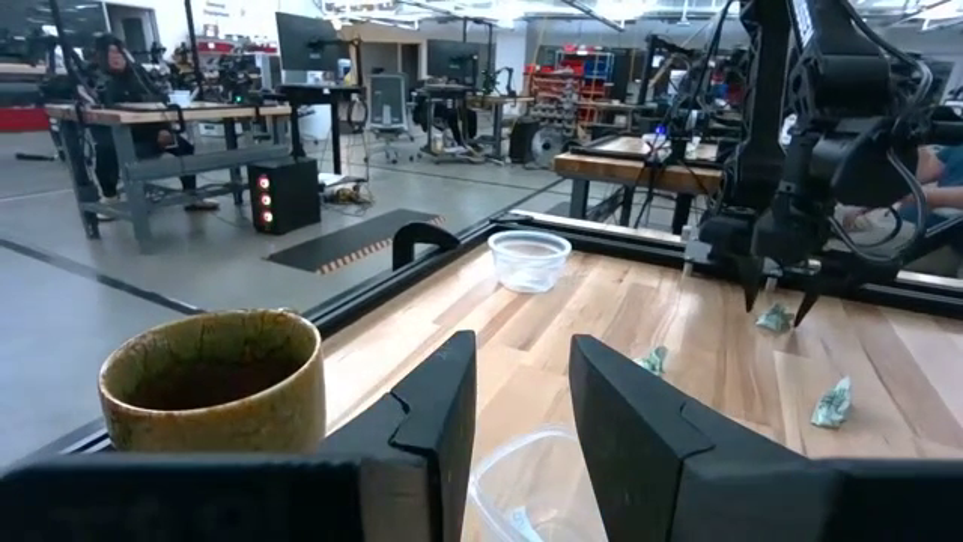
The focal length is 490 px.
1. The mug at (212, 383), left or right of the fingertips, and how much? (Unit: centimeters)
left: 16.6 cm
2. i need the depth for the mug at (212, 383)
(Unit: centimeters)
approximately 27.6 cm
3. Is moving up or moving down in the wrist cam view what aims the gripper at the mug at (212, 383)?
down
